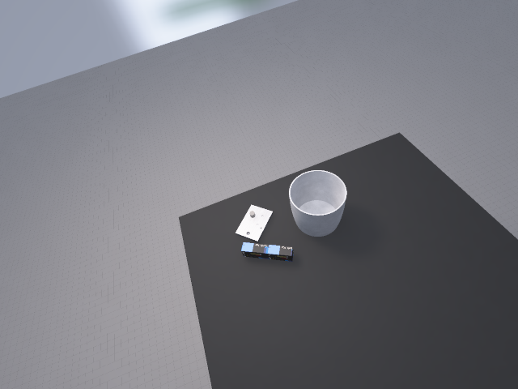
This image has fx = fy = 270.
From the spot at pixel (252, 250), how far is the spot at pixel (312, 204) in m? 0.31
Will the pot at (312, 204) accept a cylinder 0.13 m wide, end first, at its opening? Yep.
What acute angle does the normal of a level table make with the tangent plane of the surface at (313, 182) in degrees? 2
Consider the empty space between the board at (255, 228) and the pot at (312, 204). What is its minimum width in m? 0.08
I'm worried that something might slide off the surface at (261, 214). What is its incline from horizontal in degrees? 0
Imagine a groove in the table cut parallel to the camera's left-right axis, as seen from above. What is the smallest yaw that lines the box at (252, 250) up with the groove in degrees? 10
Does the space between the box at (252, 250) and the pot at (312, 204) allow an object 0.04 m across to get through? Yep.
